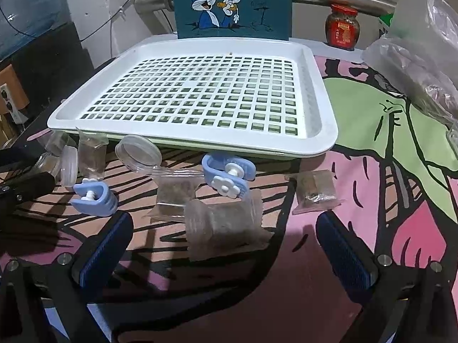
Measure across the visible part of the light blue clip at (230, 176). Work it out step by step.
Physical size ≈ 3.4 cm
Edge pixels: (202, 166), (247, 182)
Size in the image = √((247 - 202)² + (182 - 166)²) = 48 px
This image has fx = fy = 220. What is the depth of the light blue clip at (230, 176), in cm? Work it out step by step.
Distance = focal length × physical size / size in the image = 220 × 3.4 / 48 = 15.6 cm
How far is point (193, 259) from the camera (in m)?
0.129
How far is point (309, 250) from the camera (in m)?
0.125
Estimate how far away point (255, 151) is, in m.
0.150
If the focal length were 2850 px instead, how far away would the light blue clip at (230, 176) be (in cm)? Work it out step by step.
Distance = focal length × physical size / size in the image = 2850 × 3.4 / 48 = 201.9 cm
